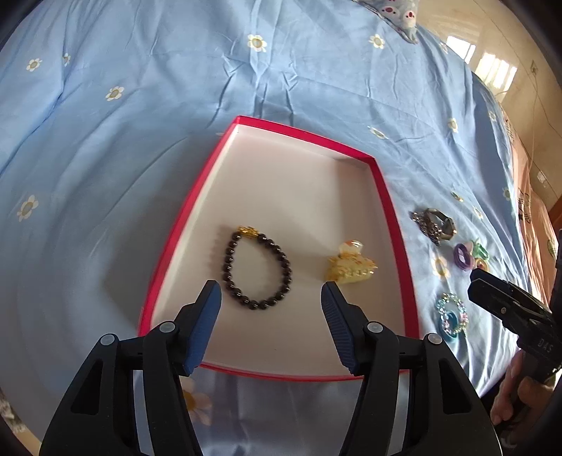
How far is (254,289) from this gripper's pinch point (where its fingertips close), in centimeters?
4.1

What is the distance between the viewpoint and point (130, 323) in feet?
0.40

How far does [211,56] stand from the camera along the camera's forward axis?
0.33 meters

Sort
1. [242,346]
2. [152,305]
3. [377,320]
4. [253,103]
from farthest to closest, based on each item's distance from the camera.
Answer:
1. [253,103]
2. [377,320]
3. [242,346]
4. [152,305]

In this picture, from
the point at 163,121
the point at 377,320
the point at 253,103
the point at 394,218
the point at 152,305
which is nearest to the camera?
the point at 152,305

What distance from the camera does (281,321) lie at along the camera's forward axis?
0.16 meters

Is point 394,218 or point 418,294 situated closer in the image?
point 418,294

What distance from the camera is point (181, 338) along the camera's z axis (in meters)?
0.07

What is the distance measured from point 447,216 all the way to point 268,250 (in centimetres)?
33.0

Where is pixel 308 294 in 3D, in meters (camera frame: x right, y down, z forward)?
(0.031, 0.054, 0.175)

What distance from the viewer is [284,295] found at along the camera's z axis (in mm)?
167

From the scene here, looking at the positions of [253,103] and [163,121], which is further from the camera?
[253,103]

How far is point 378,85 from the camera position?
1.324 feet

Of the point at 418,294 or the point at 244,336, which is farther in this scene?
the point at 418,294

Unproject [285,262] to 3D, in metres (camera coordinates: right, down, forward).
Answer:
(0.013, 0.027, 0.183)

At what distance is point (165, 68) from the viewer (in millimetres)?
325

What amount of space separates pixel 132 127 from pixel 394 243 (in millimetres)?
406

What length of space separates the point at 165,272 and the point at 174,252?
20 millimetres

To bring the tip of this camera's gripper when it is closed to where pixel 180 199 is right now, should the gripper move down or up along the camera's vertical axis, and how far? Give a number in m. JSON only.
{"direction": "up", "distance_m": 0.065}

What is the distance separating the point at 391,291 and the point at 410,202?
0.18 meters

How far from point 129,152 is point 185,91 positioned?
0.21 meters

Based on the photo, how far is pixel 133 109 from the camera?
11.72 inches

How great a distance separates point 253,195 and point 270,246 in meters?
0.06

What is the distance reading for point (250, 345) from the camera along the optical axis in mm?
141

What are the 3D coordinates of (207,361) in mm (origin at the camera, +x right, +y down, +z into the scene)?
(-44, 91, 127)

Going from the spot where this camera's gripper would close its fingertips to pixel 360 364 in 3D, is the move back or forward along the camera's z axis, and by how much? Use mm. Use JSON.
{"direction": "back", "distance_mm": 71}

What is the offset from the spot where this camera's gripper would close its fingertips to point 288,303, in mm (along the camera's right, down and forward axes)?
(14, 24, 36)
